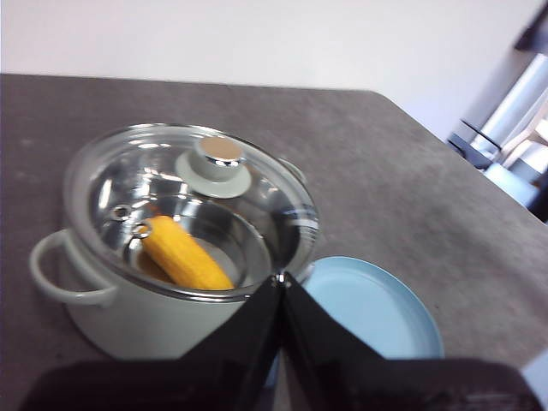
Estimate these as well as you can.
Stitching this image onto the right end of a panorama, would the yellow corn sit nearer the stitch line than the far edge?
Yes
Suppose the picture is rotated 360 degrees. Which side of the gripper would the steamer then be on, right or left?
Left
If this photo were cropped to just its right half, would most of the yellow corn survive the crop?
No
If you faced the camera, which of your ears, right or left, would be nearer to the steamer?
Right
